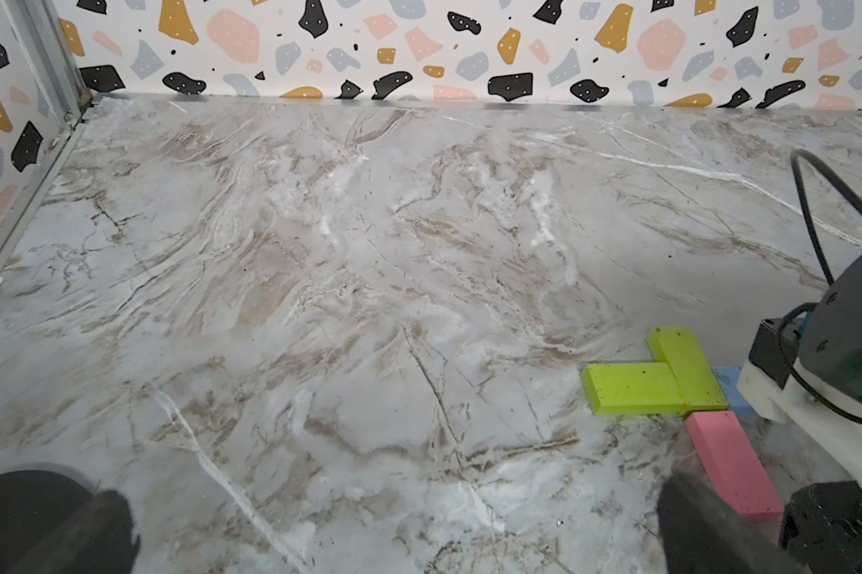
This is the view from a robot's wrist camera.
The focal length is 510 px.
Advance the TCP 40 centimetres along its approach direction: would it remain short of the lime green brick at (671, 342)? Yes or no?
No

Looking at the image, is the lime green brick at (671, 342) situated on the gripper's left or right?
I'd say right.

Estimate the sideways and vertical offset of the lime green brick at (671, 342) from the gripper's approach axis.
It's 21.2 centimetres right and 14.9 centimetres down in the gripper's frame.

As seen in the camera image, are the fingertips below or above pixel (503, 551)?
The fingertips appear above pixel (503, 551) in the camera image.

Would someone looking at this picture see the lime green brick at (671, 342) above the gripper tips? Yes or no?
Yes.

